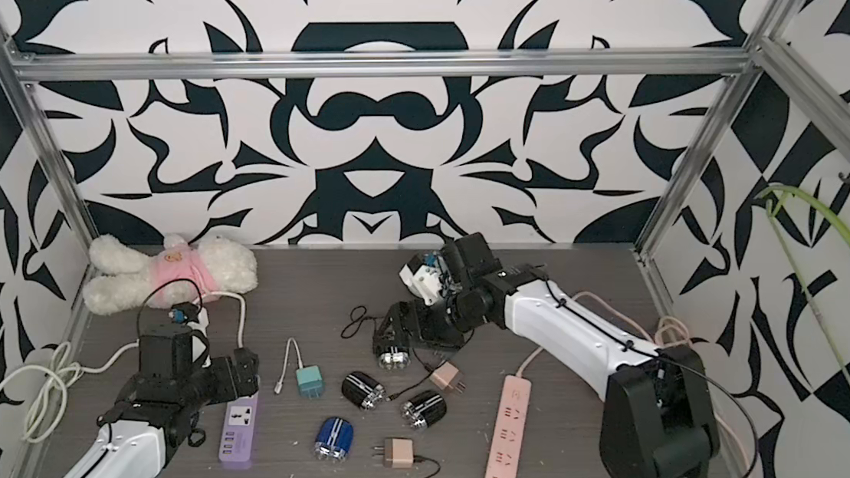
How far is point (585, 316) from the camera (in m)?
0.625
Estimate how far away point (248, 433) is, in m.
0.928
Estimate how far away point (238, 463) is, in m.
0.910
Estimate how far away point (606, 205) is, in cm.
119.3
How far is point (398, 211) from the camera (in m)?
1.202
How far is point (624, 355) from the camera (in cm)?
56.4
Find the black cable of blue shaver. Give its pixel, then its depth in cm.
(418, 457), 91.7 cm
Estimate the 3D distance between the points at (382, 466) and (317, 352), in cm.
24.0
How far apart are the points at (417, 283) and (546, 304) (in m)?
0.257
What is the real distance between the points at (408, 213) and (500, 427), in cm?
48.2
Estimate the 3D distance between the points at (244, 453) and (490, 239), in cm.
69.9
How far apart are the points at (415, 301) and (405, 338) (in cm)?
5.5
